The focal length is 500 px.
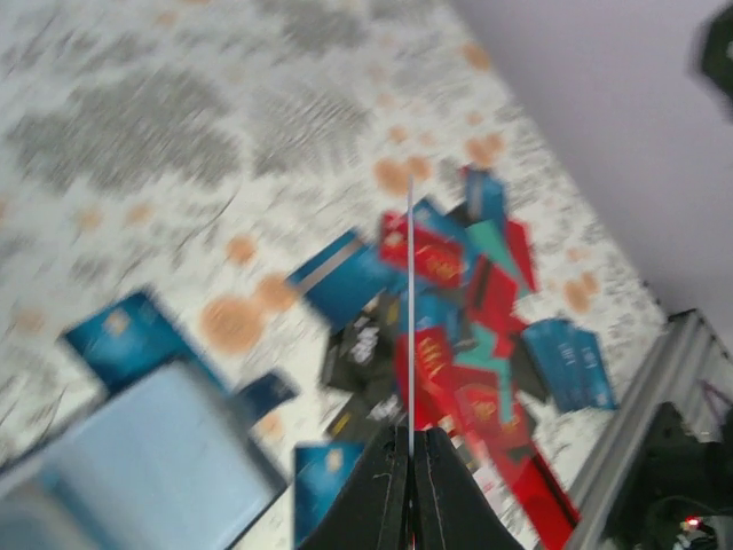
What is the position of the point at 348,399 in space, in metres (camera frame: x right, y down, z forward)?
(-0.012, 0.086, 0.346)

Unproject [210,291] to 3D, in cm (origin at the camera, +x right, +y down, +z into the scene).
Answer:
(-10.0, 1.1, 32.8)

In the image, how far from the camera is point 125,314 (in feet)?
0.973

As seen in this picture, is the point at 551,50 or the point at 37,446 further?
the point at 551,50

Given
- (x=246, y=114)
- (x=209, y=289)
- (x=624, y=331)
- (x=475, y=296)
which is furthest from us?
(x=624, y=331)

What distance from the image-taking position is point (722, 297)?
2.114ft

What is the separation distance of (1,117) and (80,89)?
5.2cm

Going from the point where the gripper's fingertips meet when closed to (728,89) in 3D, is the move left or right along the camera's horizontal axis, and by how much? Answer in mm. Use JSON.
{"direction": "right", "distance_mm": 113}

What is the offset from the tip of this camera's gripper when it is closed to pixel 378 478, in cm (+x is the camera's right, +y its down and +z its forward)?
(-0.7, -0.5, -2.5)

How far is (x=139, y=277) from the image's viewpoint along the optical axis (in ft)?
1.015

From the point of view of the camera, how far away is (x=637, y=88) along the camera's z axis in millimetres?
614

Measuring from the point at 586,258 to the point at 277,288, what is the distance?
1.324ft

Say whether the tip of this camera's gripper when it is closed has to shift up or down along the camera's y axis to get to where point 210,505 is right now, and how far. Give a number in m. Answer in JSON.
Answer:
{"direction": "down", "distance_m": 0.087}

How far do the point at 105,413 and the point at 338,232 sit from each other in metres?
0.209

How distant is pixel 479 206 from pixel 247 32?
0.895 feet

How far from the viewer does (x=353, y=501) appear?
6.4cm

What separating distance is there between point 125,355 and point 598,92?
64.6 cm

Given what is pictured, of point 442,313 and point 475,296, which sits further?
point 475,296

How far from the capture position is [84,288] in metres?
0.291

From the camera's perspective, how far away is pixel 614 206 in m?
0.693

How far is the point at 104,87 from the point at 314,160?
15.6 centimetres

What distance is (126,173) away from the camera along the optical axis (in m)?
0.333

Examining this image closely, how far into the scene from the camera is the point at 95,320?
28.8cm

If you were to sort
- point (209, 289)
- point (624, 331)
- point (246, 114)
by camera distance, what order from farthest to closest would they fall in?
point (624, 331)
point (246, 114)
point (209, 289)

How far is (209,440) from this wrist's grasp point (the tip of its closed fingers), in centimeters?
21.4

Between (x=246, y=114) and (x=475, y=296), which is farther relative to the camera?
(x=475, y=296)

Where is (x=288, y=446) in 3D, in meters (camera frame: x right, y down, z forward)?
(-0.048, 0.106, 0.312)
